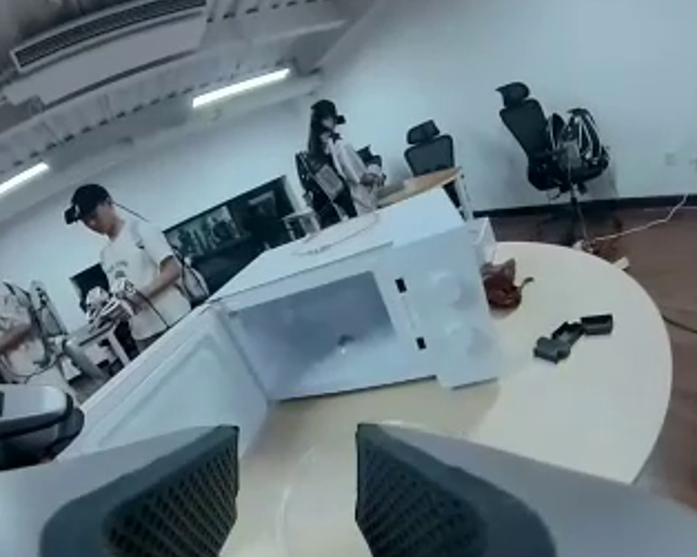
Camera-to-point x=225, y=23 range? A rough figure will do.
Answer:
about 9 feet
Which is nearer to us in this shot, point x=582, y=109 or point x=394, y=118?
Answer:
point x=582, y=109
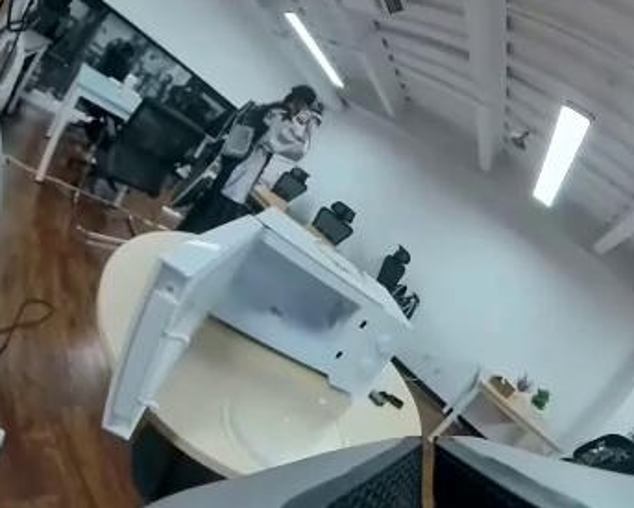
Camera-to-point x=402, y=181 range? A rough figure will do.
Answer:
about 12 feet
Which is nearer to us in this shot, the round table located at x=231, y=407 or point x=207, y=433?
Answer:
point x=207, y=433
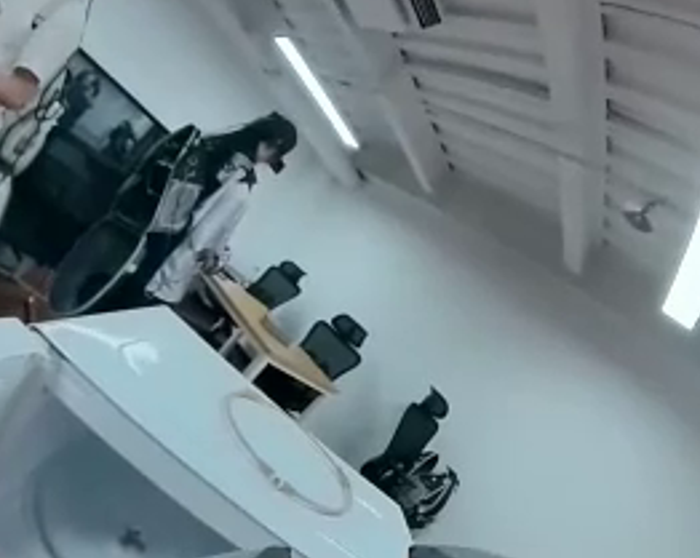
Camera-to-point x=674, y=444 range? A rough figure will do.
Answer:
about 7 feet
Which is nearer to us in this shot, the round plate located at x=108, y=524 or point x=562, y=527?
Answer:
the round plate located at x=108, y=524
